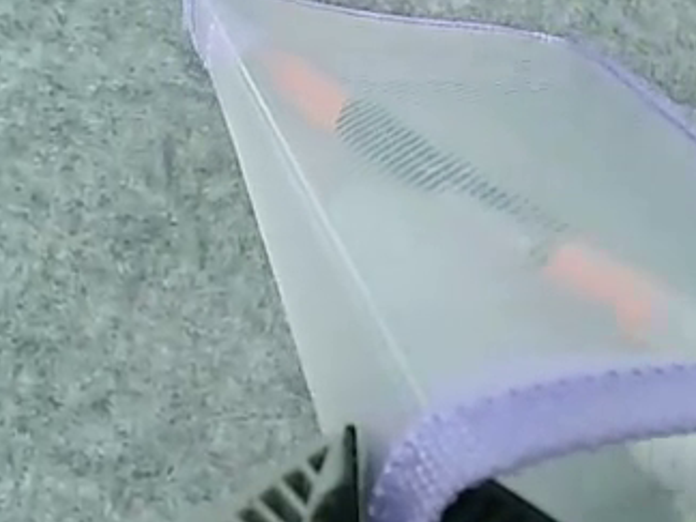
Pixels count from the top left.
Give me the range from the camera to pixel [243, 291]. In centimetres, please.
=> Roughly 27.7 cm
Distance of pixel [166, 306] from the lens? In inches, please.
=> Roughly 10.7 in
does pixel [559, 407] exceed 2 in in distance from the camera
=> Yep
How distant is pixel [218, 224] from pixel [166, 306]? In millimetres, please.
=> Roughly 27 mm
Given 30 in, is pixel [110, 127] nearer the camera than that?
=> Yep
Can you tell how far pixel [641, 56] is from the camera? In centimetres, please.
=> Roughly 31.0 cm
